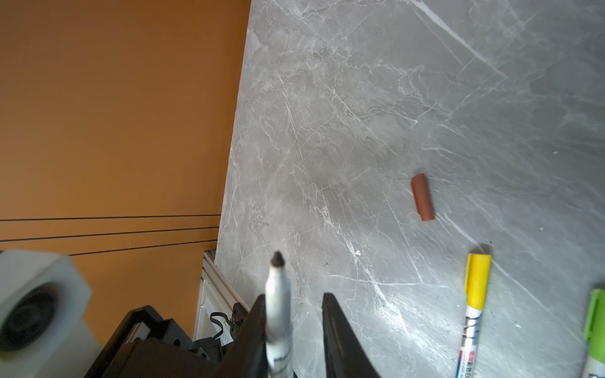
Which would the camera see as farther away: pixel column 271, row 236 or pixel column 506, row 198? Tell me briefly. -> Pixel column 271, row 236, I'd say.
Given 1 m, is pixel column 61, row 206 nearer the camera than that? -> Yes.
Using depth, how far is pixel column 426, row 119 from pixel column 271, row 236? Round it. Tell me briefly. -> Roughly 0.29 m in a straight line.
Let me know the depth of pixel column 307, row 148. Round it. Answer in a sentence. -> That's 0.34 m.
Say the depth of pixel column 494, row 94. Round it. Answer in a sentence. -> I'd say 0.18 m.
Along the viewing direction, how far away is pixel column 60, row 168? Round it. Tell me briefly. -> Somewhere near 0.40 m.
